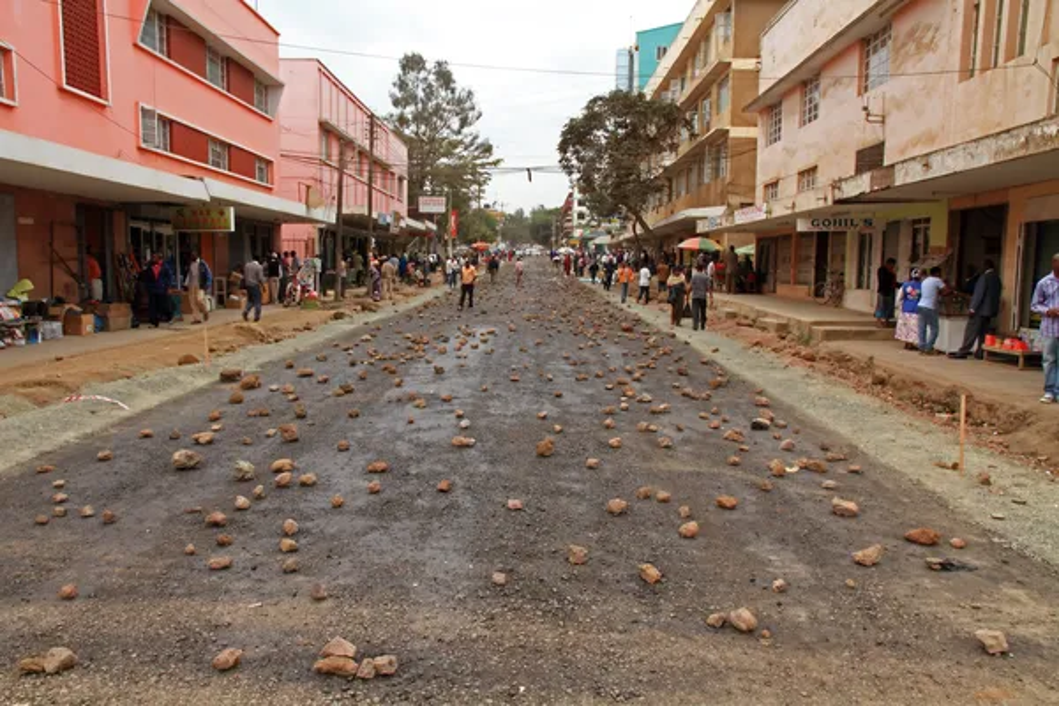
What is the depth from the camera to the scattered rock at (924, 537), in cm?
510.7
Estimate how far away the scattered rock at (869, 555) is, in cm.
470.3
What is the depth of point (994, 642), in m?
3.662
